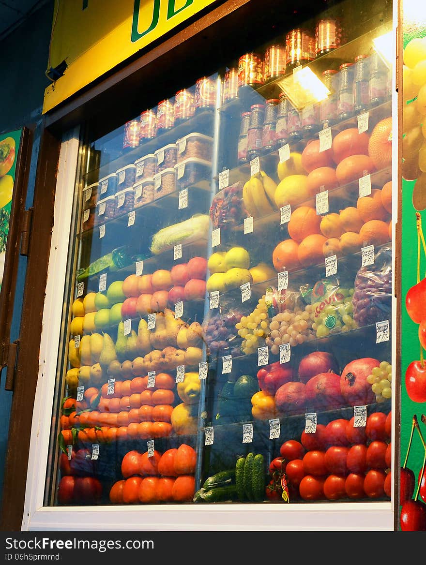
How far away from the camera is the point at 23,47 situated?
4.62 m

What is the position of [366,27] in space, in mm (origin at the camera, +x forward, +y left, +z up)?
(2855, -623, 1035)

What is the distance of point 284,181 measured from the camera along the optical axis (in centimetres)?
298

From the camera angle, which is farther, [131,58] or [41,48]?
[41,48]

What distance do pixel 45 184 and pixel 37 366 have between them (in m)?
1.04

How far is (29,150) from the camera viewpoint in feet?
13.6

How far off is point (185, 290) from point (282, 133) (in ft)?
2.74

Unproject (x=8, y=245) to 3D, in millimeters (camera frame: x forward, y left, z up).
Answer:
(3912, 1136, 206)

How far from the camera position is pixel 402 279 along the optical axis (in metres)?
2.05

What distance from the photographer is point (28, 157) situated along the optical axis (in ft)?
13.5

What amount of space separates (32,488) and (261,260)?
1.66 meters

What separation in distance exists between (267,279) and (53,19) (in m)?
2.29

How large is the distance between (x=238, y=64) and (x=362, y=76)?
2.45ft

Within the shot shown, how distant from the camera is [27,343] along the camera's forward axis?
3742 millimetres

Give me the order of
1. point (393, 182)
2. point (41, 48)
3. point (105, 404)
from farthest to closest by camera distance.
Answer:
point (41, 48) → point (105, 404) → point (393, 182)

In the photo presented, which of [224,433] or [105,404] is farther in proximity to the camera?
[105,404]

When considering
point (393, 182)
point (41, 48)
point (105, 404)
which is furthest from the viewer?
point (41, 48)

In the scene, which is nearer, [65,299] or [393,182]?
[393,182]

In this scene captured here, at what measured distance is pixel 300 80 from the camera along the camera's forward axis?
3066mm

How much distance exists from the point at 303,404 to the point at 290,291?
1.50ft

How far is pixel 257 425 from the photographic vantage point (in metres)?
2.79

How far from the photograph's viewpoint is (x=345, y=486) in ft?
7.90

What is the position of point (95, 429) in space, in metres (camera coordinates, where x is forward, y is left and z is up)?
(3.46, 0.58, -0.72)
